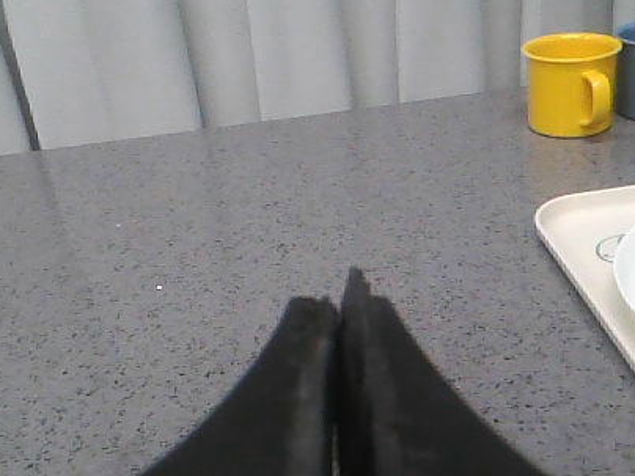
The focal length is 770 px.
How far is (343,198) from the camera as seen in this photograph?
22.42 inches

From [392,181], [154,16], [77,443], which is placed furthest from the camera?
[154,16]

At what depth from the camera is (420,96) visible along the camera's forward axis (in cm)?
74.3

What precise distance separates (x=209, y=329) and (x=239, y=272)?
0.060 m

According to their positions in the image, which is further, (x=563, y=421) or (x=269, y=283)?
(x=269, y=283)

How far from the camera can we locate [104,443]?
371mm

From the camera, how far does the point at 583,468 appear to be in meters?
0.322

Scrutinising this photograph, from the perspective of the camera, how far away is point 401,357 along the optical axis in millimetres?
98

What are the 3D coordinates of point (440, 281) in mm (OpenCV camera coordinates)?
(73, 26, 456)

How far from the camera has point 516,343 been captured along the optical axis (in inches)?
15.65

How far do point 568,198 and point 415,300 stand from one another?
5.40 inches

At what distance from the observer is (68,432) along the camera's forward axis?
1.250 ft

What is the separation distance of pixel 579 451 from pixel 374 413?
27.4 centimetres

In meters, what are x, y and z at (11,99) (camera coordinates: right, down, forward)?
(-0.281, -0.128, 0.714)

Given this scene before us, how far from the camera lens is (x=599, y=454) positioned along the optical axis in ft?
1.073

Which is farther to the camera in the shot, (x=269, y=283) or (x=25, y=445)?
(x=269, y=283)

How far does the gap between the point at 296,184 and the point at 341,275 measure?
5.77 inches

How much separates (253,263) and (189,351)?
92mm

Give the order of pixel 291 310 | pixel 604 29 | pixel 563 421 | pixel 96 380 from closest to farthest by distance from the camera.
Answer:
pixel 291 310 → pixel 563 421 → pixel 96 380 → pixel 604 29

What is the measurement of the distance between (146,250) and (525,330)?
262 millimetres

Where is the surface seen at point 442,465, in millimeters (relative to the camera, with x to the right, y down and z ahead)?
(12, 21, 75)

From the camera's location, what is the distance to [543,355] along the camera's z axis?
386 millimetres

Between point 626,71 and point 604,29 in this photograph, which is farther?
point 604,29
